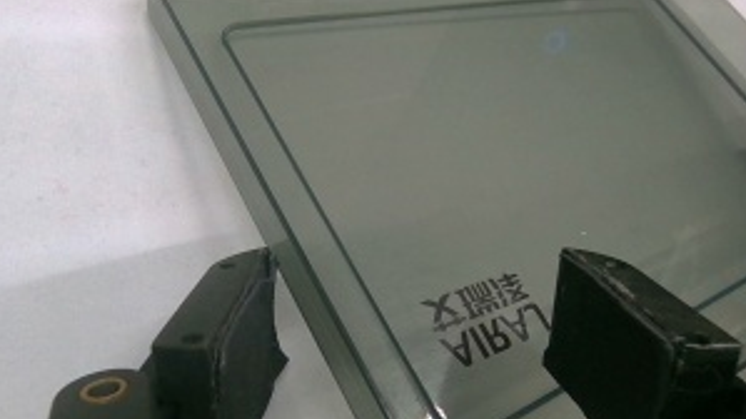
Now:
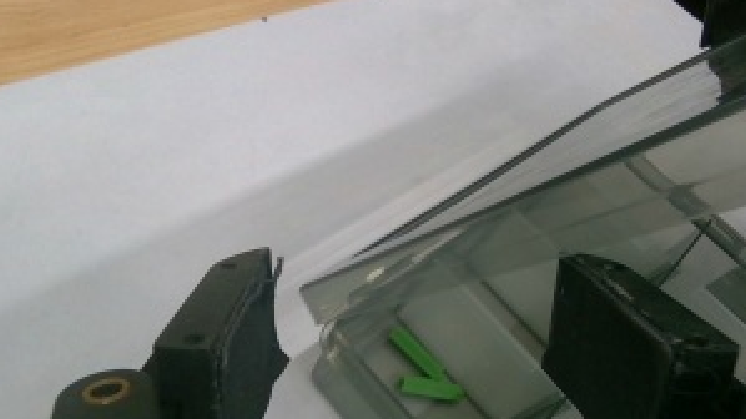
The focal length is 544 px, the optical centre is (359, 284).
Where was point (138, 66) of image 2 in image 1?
out of view
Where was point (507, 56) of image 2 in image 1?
out of view
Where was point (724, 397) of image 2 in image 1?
on the gripper
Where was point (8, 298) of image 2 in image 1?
out of view
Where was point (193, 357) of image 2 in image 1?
on the gripper
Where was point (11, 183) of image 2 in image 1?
out of view
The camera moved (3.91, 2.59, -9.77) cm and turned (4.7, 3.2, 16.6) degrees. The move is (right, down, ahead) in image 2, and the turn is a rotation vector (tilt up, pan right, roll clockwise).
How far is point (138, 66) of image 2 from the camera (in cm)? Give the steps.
Same point in image 1: out of view, so can't triangulate
Depth ≈ 25.3 cm
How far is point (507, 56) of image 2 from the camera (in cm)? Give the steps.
Same point in image 1: out of view, so can't triangulate
Depth ≈ 35.5 cm
